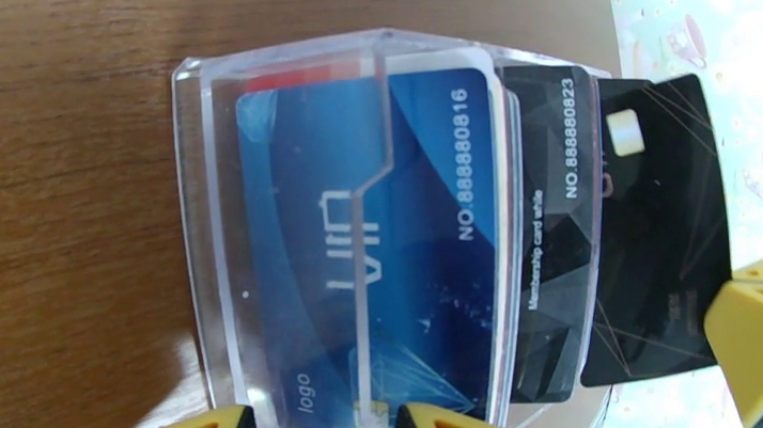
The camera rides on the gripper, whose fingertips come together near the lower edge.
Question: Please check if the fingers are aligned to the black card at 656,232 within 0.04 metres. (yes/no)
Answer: No.

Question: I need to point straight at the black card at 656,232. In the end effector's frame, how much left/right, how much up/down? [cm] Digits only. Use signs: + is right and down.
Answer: 8.8, -2.9

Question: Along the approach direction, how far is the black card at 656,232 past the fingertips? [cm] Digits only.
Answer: 2.6

